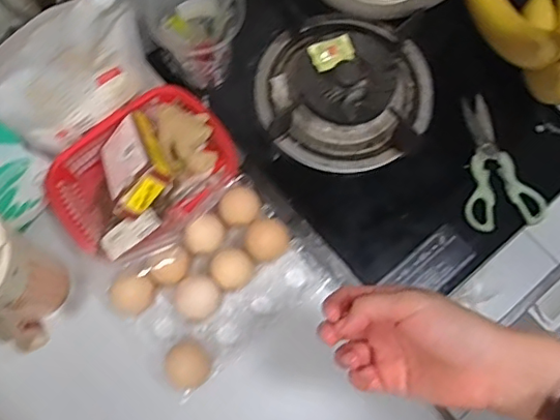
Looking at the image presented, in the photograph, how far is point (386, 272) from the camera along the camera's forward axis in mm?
625

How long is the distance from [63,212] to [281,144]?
9.73 inches

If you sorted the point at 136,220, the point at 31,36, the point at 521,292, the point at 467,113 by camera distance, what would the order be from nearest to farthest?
the point at 31,36, the point at 136,220, the point at 467,113, the point at 521,292

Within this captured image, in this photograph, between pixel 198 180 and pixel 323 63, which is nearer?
pixel 198 180

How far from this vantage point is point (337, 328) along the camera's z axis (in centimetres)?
40.7

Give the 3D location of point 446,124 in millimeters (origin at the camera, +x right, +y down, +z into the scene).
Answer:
(186, -97, 658)

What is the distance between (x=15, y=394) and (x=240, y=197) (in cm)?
30.6

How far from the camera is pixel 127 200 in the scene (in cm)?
51.8

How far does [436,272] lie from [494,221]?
0.267ft

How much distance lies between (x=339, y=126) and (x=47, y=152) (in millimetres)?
320

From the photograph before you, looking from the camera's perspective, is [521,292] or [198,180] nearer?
[198,180]

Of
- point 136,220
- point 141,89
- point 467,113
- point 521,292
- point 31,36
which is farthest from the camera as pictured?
point 521,292

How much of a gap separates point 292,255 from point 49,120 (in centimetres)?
28.3

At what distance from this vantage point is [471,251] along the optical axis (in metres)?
0.631

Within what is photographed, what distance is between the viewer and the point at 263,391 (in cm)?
59.8

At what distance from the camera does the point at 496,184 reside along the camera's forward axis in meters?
0.643

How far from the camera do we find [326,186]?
2.099 ft

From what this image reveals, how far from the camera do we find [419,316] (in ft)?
1.258

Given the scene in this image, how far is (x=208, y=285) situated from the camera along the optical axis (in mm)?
561

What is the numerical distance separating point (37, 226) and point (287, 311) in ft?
0.930

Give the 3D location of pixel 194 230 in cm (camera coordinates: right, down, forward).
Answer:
(-8.5, 1.9, 56.2)

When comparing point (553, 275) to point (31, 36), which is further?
point (553, 275)

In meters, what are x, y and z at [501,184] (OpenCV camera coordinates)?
(0.237, -0.029, 0.643)
